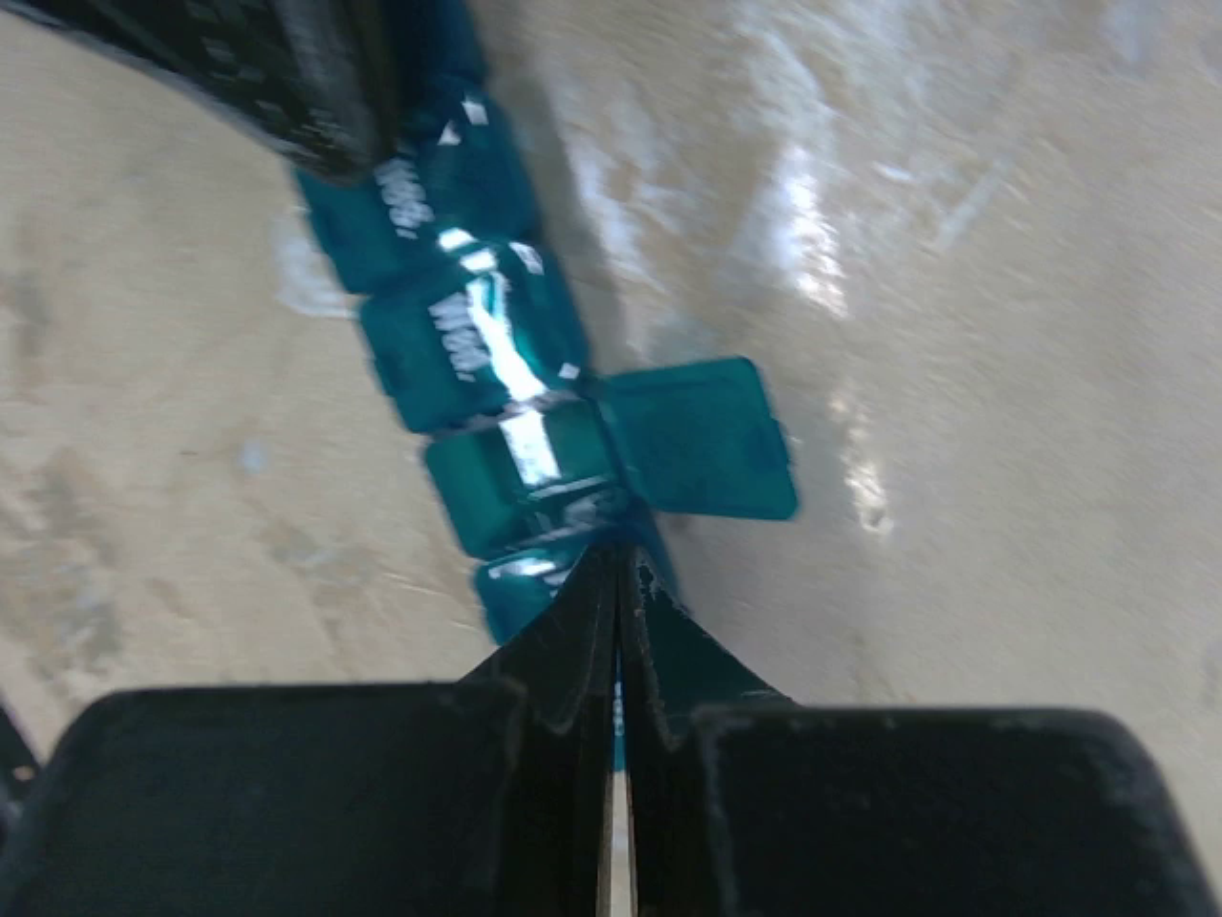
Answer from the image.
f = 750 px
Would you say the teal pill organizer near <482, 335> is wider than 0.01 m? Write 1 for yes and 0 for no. 1
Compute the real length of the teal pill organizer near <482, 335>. Around 0.040 m.
